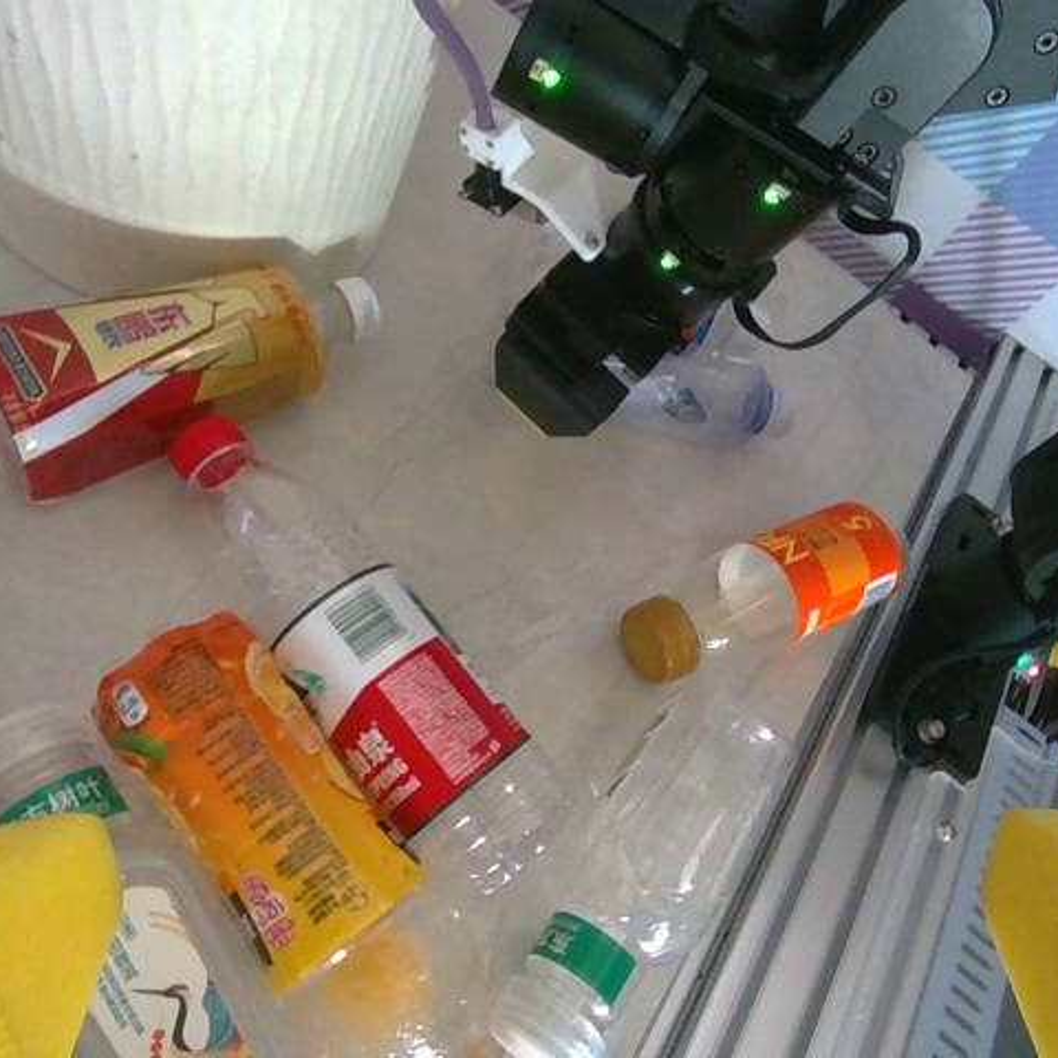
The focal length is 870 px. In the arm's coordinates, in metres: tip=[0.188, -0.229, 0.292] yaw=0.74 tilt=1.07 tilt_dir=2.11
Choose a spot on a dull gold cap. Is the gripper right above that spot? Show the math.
Dull gold cap: pixel (660, 644)
Where the gripper would land: (302, 1017)
Offset right in the picture ≈ 0.140 m
Offset up in the picture ≈ 0.155 m
Picture right, in the arm's axes = (cos(yaw), sin(yaw)) = (cos(0.74), sin(0.74)) = (0.738, 0.674)
Picture up, in the arm's axes = (-sin(yaw), cos(yaw)) = (-0.674, 0.738)
Move = offset right * picture right + offset up * picture up = 0.140 * (0.738, 0.674) + 0.155 * (-0.674, 0.738) = (-0.001, 0.209) m
Goal = tip + move = (0.188, -0.229) + (-0.001, 0.209) = (0.187, -0.020) m
Distance to move = sqrt((-0.001)^2 + 0.209^2) = 0.209 m
Lined up (within 0.02 m)? 0.209 >= 0.02, so no
